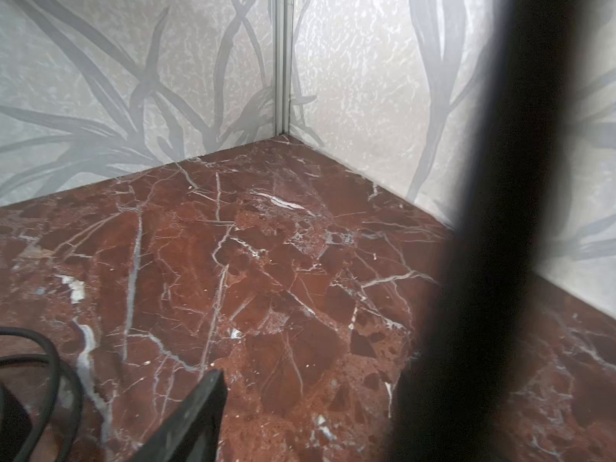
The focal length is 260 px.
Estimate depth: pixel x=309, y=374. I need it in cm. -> 24.1
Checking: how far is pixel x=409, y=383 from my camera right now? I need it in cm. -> 8.3
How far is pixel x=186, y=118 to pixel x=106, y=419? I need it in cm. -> 51.8
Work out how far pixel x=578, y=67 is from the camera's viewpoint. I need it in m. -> 0.300
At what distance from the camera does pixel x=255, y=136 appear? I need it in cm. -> 68.9
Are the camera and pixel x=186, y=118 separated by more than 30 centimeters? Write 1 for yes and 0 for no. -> 1
